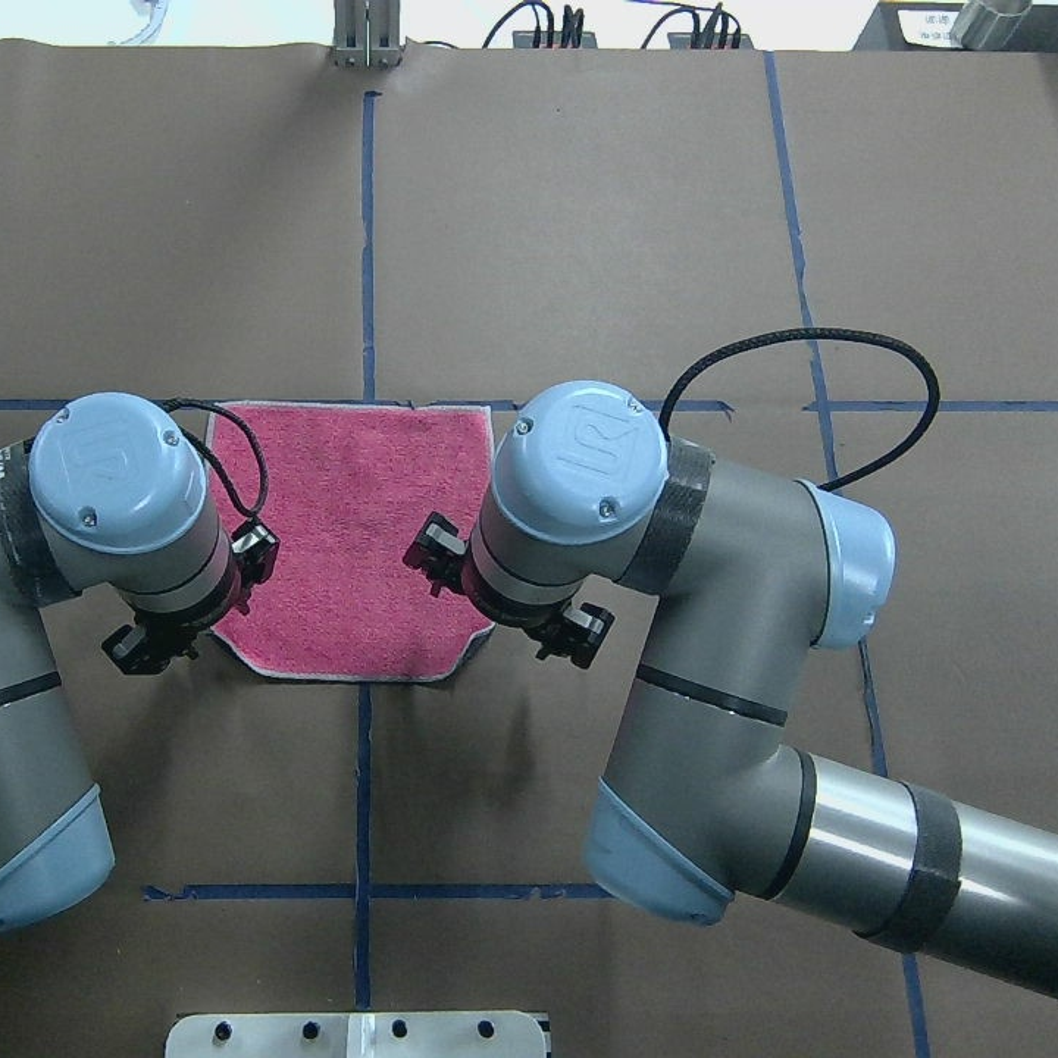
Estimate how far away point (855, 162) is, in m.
0.988
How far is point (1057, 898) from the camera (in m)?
0.465
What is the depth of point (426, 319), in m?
0.931
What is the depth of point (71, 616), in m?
0.827
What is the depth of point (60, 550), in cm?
50.0
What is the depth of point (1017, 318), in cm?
93.4
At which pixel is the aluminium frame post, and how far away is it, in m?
(366, 33), 0.991 m
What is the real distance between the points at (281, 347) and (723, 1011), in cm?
63.6
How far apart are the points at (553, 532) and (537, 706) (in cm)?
34.6
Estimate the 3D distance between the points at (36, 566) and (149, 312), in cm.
48.7
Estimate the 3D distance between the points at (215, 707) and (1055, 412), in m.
0.764
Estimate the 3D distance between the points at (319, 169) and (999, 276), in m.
0.640
